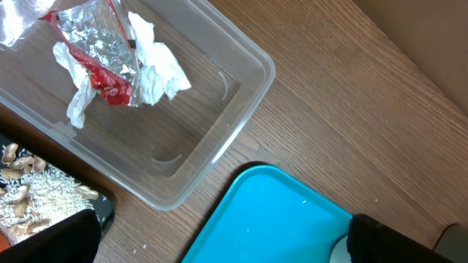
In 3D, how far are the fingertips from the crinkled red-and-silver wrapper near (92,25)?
0.266 m from the fingertips.

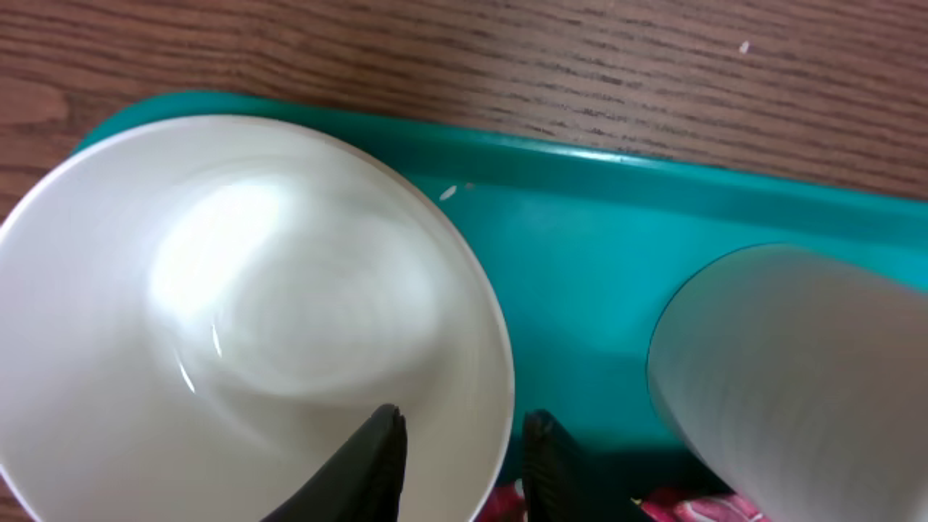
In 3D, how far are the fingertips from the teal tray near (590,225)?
0.077 m from the fingertips.

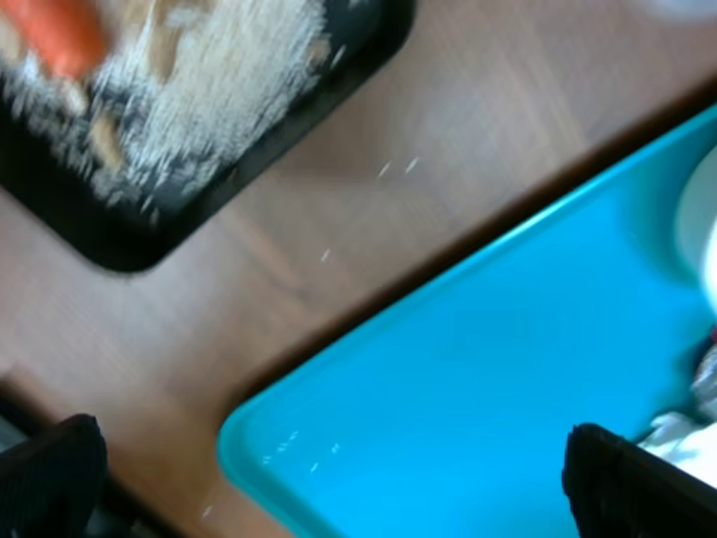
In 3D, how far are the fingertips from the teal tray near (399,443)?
0.244 m from the fingertips.

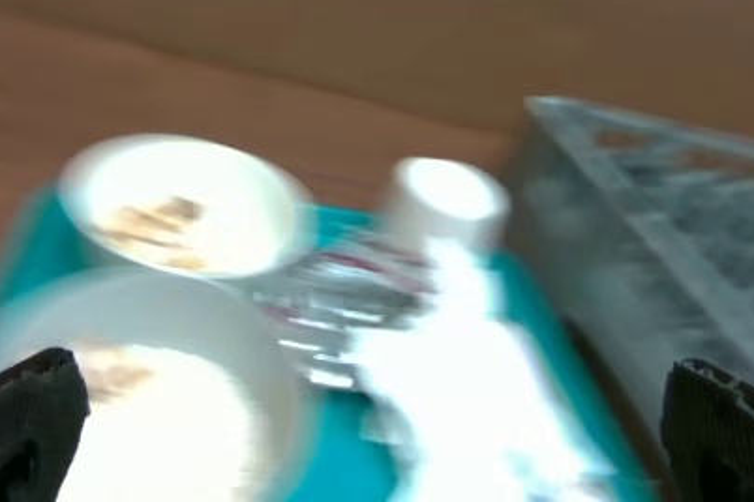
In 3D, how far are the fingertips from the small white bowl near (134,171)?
0.293 m from the fingertips.

